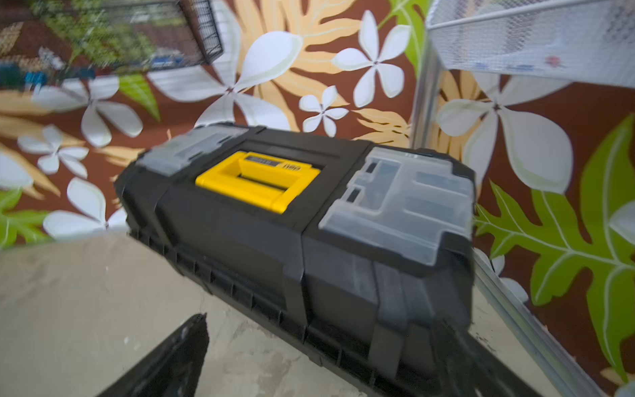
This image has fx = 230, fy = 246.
**Question:** Find the distance between the point at [544, 95] and the camera.
A) 260 mm
B) 119 mm
C) 176 mm
**Answer:** A)

**Question:** So how far is the point at [544, 95] from the point at [415, 120]?
A) 511 mm
B) 1061 mm
C) 246 mm
D) 118 mm
**Answer:** C)

**Question:** Depth of the point at [286, 252] from the viewer?
A) 1571 mm
B) 166 mm
C) 352 mm
D) 743 mm
**Answer:** B)

**Question:** Kindly provide the distance between the point at [265, 149] and the point at [97, 179].
A) 745 mm
B) 426 mm
C) 243 mm
**Answer:** B)

**Question:** From the camera, how far is the point at [97, 179]?
A) 156 mm
B) 462 mm
C) 795 mm
D) 268 mm
**Answer:** B)

